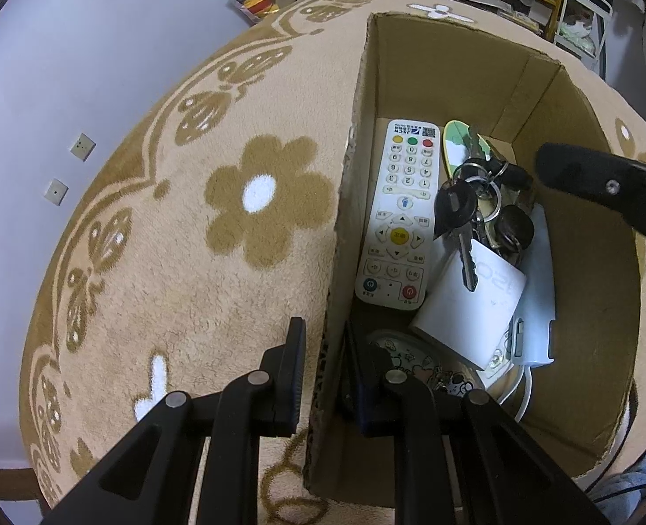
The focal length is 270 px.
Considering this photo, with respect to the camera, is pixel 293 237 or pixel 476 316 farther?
pixel 293 237

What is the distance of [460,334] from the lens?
4.92 inches

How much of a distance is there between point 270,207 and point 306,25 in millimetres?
337

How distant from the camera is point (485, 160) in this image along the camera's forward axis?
0.485ft

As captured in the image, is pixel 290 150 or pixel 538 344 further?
pixel 290 150

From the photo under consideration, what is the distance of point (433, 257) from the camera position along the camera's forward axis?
154mm

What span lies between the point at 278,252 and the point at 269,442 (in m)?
0.14

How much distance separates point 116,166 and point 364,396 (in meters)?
0.41

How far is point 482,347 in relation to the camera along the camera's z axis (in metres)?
0.12

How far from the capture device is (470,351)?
0.12m

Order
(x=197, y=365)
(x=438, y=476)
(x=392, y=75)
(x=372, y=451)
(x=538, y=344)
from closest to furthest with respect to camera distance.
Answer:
1. (x=438, y=476)
2. (x=538, y=344)
3. (x=372, y=451)
4. (x=392, y=75)
5. (x=197, y=365)

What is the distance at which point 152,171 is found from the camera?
0.26 metres

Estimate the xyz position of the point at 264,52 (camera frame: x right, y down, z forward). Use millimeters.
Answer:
(-84, -295, 292)

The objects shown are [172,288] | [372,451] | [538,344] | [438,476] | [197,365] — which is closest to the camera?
[438,476]

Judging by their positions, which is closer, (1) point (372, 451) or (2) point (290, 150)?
(1) point (372, 451)

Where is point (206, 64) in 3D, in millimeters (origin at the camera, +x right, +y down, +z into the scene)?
(-190, -318, 322)

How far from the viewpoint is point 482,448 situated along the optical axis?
4.9 cm

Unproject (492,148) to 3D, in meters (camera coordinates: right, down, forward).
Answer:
(0.139, -0.093, 0.178)

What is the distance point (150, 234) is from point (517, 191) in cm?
31.0

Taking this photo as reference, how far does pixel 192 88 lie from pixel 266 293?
0.33 metres

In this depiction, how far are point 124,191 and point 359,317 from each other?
12.09 inches

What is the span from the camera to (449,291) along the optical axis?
0.13 m

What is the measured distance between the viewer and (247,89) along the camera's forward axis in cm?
26.1
